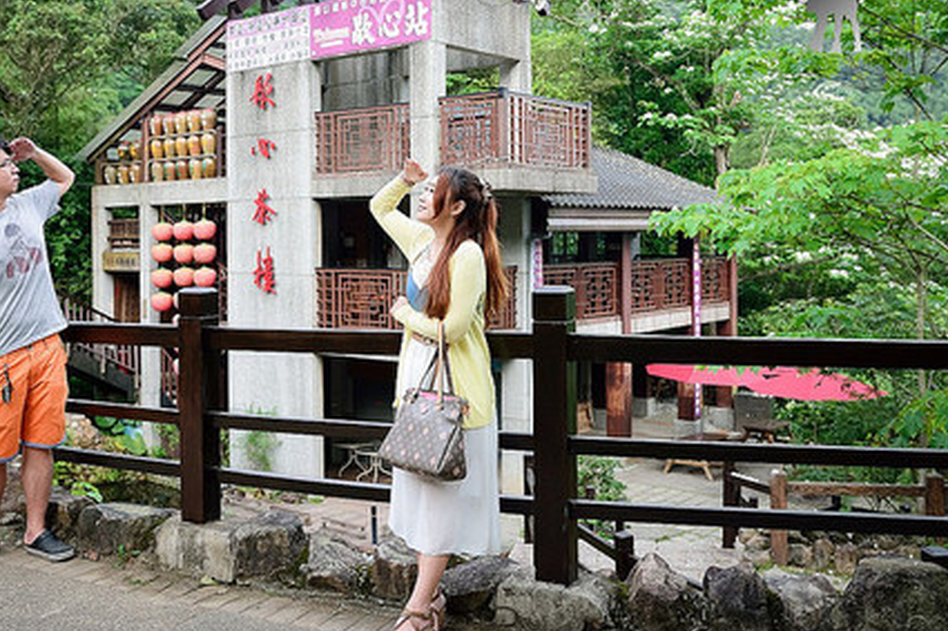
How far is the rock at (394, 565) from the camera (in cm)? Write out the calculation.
Edges: (392, 532), (383, 600)
Actual size ≈ 26.9 cm
Size in pixels = √((392 − 383)² + (600 − 532)²) = 69 px
Focal length ≈ 920 px
Depth = focal length × actual size ÷ size in pixels = 920 × 26.9 ÷ 69 = 358.7 cm
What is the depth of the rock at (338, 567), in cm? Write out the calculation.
Edges: (303, 568), (369, 580)
Actual size ≈ 27.8 cm
Size in pixels = √((369 − 303)² + (580 − 568)²) = 67 px
Depth = focal length × actual size ÷ size in pixels = 920 × 27.8 ÷ 67 = 381.7 cm
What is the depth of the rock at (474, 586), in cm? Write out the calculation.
Edges: (444, 574), (509, 574)
Actual size ≈ 24.4 cm
Size in pixels = 509 − 444 = 65 px
Depth = focal length × actual size ÷ size in pixels = 920 × 24.4 ÷ 65 = 345.4 cm
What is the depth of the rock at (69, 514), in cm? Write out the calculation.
Edges: (84, 496), (62, 537)
Actual size ≈ 22.2 cm
Size in pixels = √((84 − 62)² + (537 − 496)²) = 47 px
Depth = focal length × actual size ÷ size in pixels = 920 × 22.2 ÷ 47 = 434.6 cm
